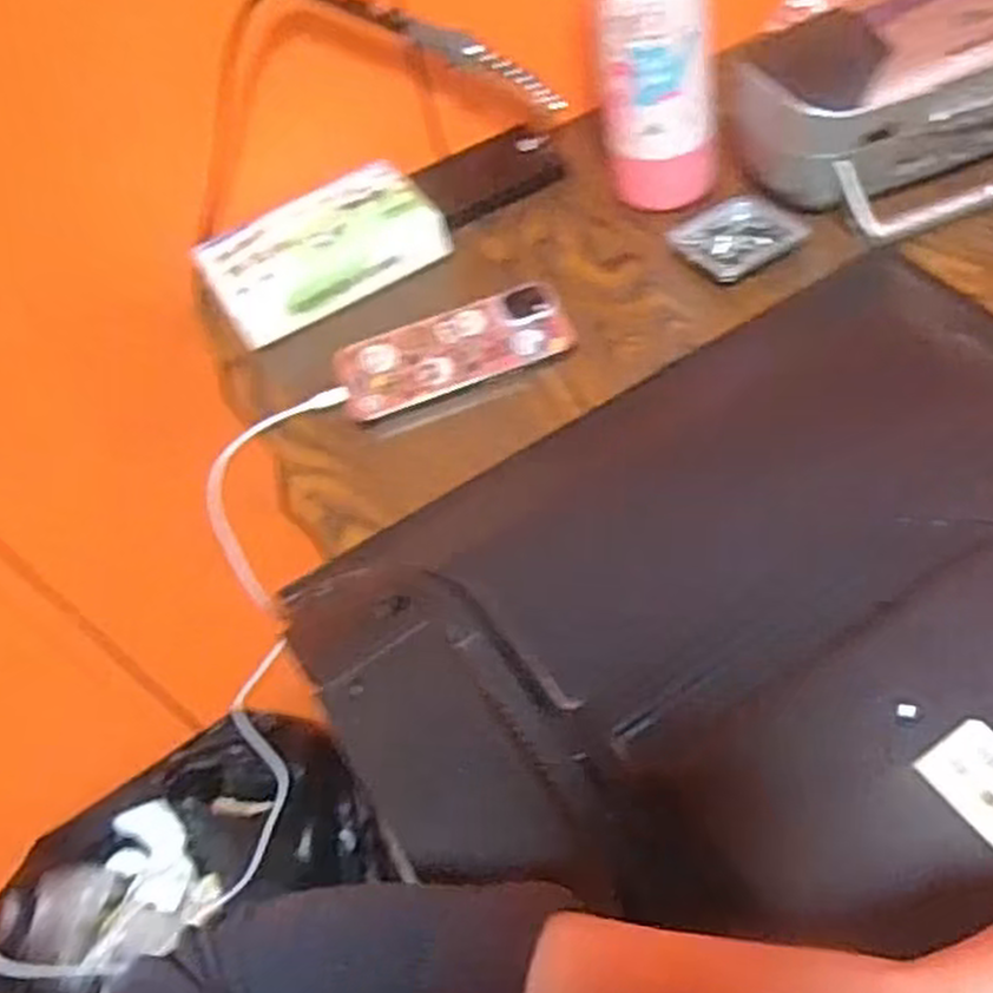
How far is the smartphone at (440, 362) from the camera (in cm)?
57.8
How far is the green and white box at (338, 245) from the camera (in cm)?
61.4
